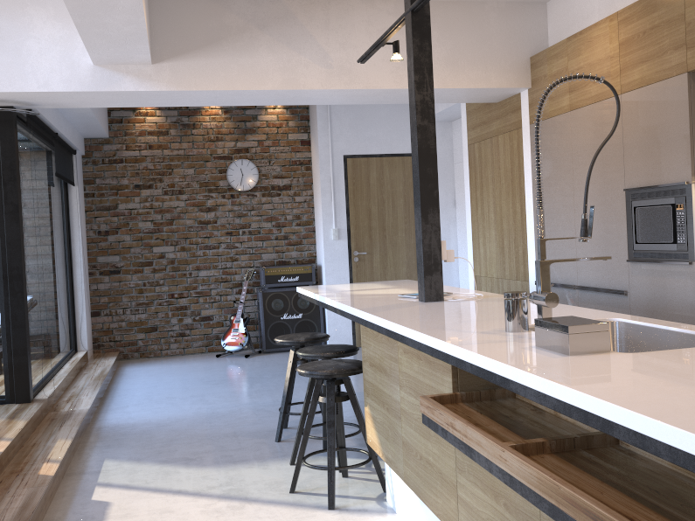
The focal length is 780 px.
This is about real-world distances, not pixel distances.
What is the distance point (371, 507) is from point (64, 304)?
485 cm

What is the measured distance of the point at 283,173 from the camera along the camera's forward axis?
8837 millimetres

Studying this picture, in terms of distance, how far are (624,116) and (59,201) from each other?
5.36 meters

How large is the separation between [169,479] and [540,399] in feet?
9.36

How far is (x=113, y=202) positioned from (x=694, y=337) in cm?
712

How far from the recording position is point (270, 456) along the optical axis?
4.48 meters

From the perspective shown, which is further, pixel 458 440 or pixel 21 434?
pixel 21 434

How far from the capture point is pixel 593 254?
4900 mm

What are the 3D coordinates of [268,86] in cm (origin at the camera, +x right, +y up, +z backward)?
(-53, 117, -519)

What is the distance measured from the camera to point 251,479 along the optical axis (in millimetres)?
4078

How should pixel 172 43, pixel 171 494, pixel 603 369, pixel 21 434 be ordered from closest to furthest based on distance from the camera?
pixel 603 369
pixel 171 494
pixel 21 434
pixel 172 43

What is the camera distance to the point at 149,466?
4.42 meters

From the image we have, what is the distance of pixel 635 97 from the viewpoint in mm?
4355

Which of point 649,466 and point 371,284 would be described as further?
point 371,284

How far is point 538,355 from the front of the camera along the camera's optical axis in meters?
2.08

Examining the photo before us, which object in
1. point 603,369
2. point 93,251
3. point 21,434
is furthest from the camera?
point 93,251

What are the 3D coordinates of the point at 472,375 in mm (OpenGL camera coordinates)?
(390, -358, -2418)

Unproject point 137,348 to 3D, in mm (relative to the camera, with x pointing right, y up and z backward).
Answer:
(-2302, -963, -8534)

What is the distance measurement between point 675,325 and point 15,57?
4.19 meters

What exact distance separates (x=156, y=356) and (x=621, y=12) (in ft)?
19.9

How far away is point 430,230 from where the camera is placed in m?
3.77

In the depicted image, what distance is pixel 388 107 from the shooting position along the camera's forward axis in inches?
339

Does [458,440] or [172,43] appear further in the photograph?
[172,43]
